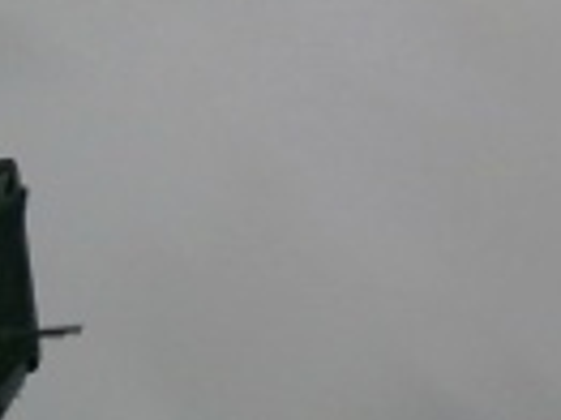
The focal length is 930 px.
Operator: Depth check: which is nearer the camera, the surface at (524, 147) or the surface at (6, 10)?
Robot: the surface at (524, 147)
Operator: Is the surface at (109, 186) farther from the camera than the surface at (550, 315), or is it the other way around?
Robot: the surface at (109, 186)
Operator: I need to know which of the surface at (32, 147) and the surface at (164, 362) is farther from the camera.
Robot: the surface at (32, 147)
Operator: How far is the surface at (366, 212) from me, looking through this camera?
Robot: 19.3 cm
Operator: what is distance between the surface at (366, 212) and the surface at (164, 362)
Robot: 5.0 cm
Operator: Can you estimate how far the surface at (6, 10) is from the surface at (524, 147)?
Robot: 13.4 cm
